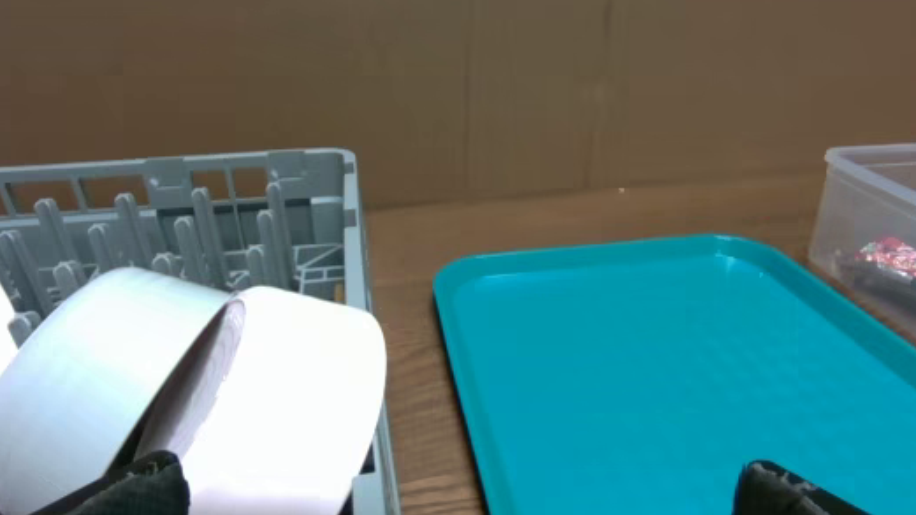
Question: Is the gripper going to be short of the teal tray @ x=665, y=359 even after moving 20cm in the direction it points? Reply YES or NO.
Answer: YES

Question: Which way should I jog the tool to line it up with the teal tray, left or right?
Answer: right

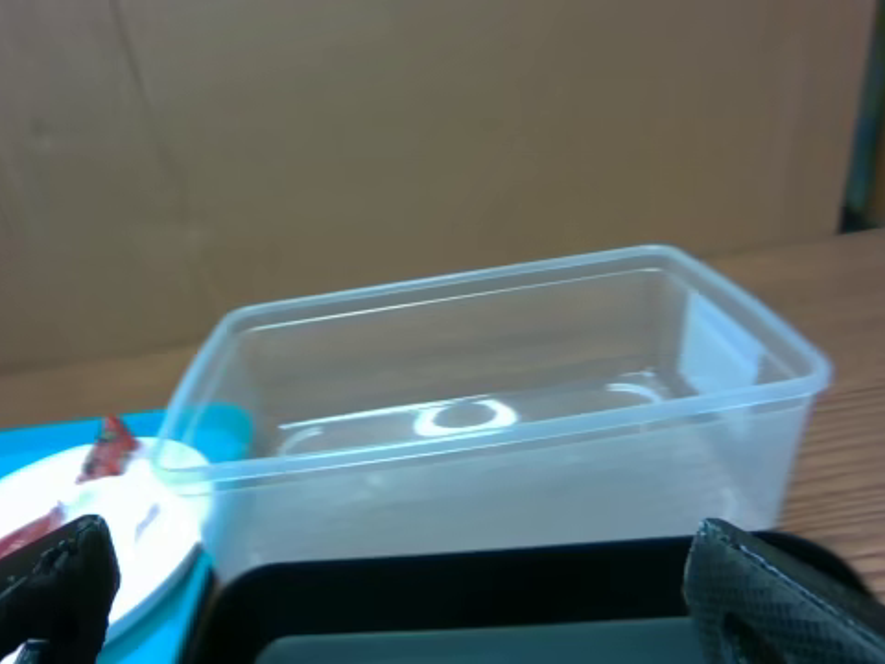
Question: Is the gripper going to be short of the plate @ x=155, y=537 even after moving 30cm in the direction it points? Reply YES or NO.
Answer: NO

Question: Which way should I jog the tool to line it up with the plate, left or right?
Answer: left

